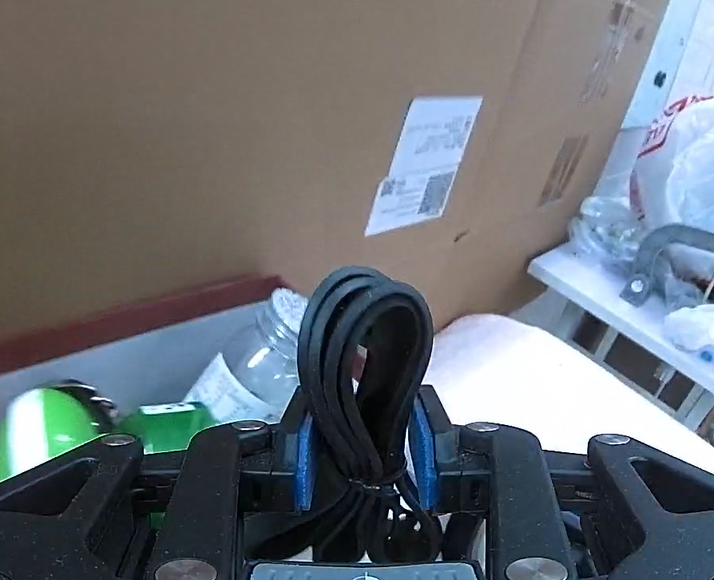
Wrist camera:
The depth at the spot at pixel (202, 550) is 2.6 inches.
The spot at pixel (395, 255) is at a depth of 15.4 inches.
The estimated depth of the spot at pixel (69, 93) from the camera is 6.7 inches.
The picture puts the spot at pixel (154, 506) at a depth of 3.5 inches.
The estimated depth of the spot at pixel (434, 60) from the camera is 12.0 inches.
The spot at pixel (375, 483) is at a depth of 4.5 inches.
